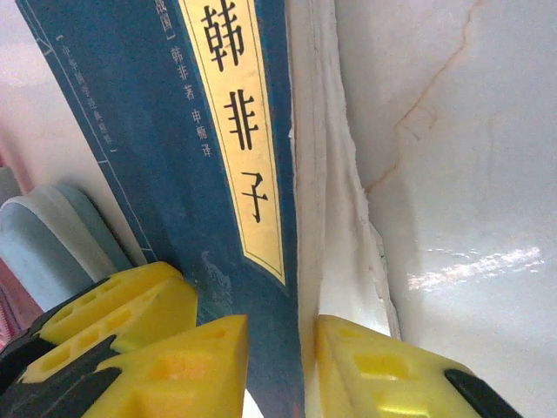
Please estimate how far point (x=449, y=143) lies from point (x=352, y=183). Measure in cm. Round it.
3 centimetres
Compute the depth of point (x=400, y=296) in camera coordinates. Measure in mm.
120 millimetres
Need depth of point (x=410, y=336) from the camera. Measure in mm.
126 millimetres
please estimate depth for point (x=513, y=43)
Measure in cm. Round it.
7 centimetres
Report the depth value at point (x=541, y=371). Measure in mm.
105 millimetres
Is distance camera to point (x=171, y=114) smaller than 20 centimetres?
yes
